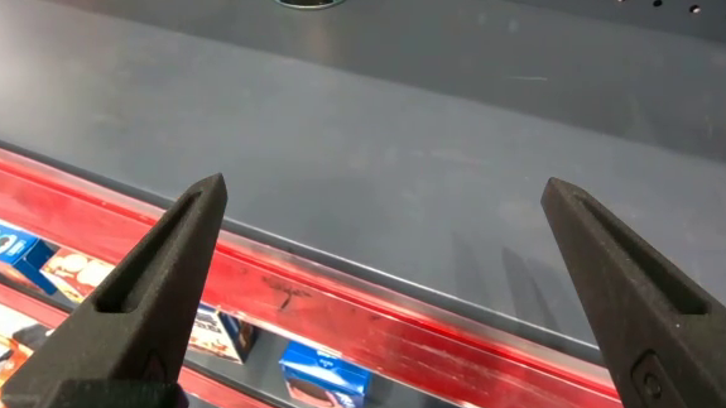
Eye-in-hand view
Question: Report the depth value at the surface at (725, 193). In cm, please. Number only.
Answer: 23.7

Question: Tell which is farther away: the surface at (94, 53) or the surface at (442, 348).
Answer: surface at (94, 53)

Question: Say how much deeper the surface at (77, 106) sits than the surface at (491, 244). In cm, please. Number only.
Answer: 5.7

